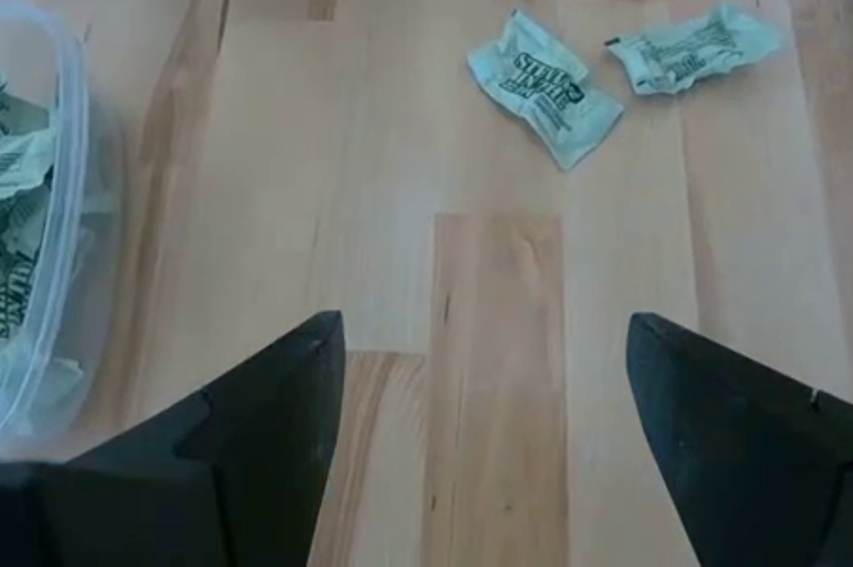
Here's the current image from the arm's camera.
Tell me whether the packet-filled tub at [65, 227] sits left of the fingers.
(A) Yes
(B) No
A
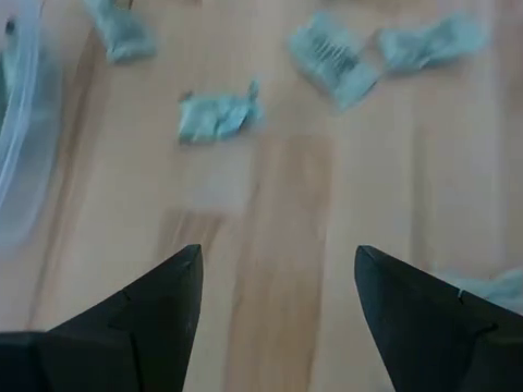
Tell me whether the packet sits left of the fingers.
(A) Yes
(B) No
A
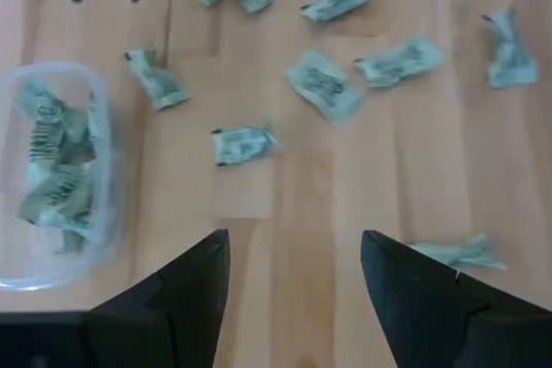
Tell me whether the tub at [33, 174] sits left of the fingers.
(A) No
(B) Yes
B
